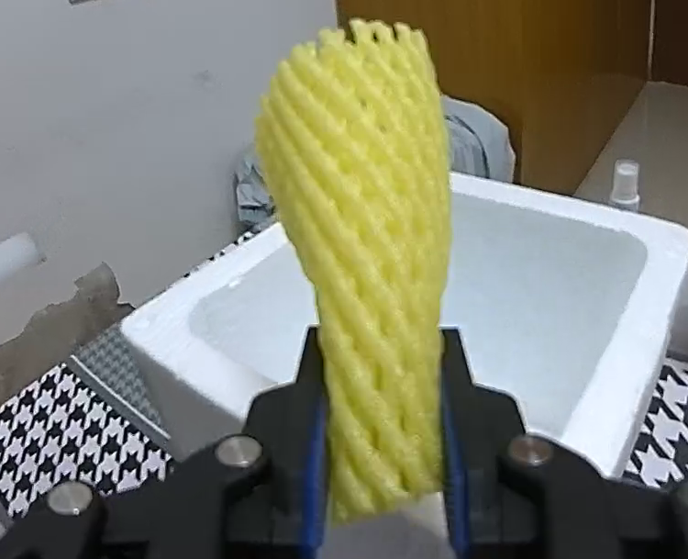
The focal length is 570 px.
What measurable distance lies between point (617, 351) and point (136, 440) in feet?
1.051

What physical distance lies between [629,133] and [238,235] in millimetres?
2123

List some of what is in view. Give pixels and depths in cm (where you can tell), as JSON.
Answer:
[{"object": "yellow foam net sleeve", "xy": [368, 236]}, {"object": "small spray bottle", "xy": [626, 185], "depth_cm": 35.1}]

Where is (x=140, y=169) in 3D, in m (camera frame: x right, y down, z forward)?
(-0.471, -0.241, 1.219)

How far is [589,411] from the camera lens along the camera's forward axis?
14.8 centimetres

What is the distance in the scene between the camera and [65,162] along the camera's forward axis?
1.057 metres

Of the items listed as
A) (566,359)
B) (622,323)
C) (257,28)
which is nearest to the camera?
(622,323)

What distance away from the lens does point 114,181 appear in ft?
3.841

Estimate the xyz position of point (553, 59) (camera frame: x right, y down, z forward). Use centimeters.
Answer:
(63.3, -65.4, 151.9)

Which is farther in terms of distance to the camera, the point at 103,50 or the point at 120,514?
the point at 103,50

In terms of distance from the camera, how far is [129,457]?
35.4 centimetres

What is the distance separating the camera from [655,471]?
0.292 m

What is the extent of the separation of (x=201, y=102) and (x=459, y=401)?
4.361 feet

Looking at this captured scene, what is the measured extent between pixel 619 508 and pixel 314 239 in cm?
7.4

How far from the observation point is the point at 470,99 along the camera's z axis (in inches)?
57.80

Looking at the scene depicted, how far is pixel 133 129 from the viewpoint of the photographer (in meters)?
1.169

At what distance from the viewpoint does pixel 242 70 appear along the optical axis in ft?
4.463

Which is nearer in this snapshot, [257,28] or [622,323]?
[622,323]
